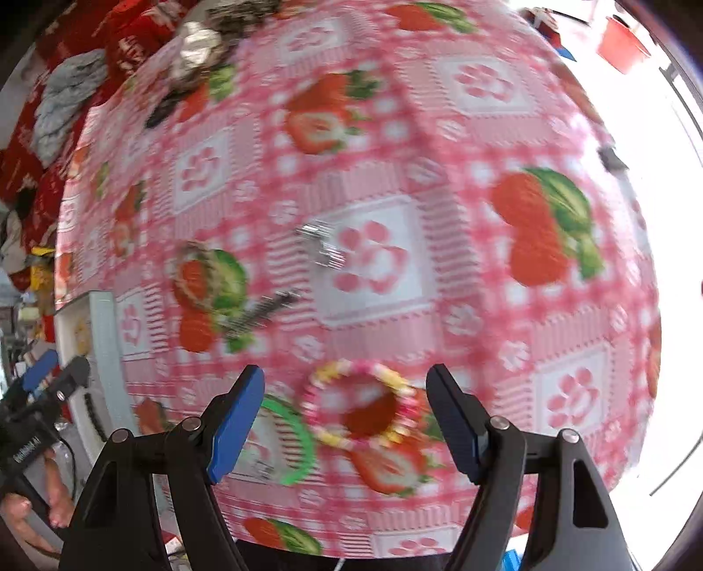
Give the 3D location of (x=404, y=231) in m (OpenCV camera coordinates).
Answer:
(0.036, -0.040, 0.153)

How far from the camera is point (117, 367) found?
22.0 cm

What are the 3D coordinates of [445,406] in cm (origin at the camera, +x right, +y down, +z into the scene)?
(3.7, 4.0, 8.9)

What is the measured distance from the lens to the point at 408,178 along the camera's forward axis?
5.98 inches

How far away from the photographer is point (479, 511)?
0.04 meters

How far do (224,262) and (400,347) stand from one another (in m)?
0.14

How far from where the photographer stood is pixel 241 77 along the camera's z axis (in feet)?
0.62

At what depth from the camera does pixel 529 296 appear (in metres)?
0.13

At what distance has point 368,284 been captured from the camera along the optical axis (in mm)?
158

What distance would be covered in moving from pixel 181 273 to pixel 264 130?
137 millimetres

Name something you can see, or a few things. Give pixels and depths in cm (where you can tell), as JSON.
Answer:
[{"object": "silver hair clip", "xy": [264, 312], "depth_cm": 17.6}, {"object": "pink-and-yellow bead bracelet", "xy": [398, 378]}, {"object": "brown bead bracelet", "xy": [193, 281]}, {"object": "green ring", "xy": [303, 438]}]

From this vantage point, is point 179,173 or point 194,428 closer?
point 194,428

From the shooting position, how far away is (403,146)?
0.499 ft

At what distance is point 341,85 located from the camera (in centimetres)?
16.3

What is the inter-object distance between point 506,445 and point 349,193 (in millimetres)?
155

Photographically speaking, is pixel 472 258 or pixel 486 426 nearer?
pixel 486 426

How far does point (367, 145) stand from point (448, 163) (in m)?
0.05

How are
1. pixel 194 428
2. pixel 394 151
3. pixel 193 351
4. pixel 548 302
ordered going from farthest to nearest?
pixel 193 351 → pixel 394 151 → pixel 548 302 → pixel 194 428
